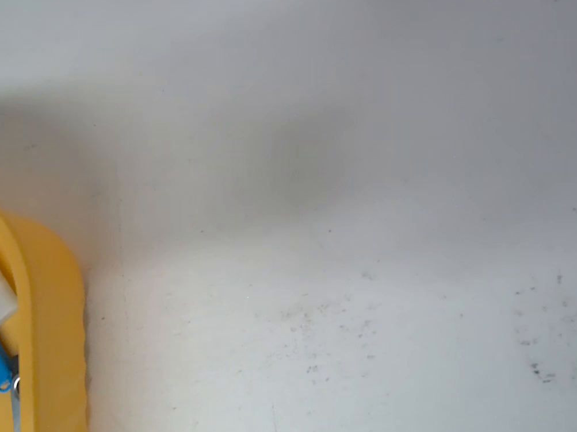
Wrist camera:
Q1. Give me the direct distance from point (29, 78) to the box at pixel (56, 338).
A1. About 13.5 cm.

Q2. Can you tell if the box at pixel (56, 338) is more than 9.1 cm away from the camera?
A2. yes

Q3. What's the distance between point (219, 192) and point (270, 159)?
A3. Around 3.0 cm, point to point.

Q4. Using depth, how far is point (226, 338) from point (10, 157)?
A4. 14.8 cm or so.

